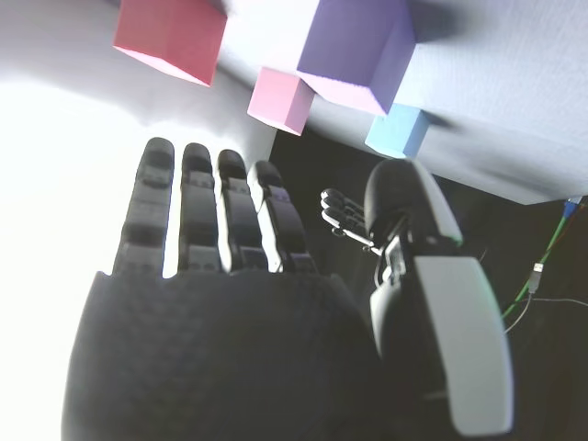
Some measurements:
<question>From this vantage point, how far off is the spot at <152, 45>? In cm, please.</question>
<answer>21.2 cm.</answer>
<question>Distance from camera: which is greater, the spot at <134, 15> or the spot at <388, 23>?</question>
<answer>The spot at <134, 15>.</answer>
<question>What's the distance from my viewpoint to the spot at <373, 24>? In cm, please.</question>
<answer>14.8 cm.</answer>
<question>How far is it from the spot at <310, 50> over to the spot at <373, 24>? In cm, please.</question>
<answer>3.6 cm.</answer>
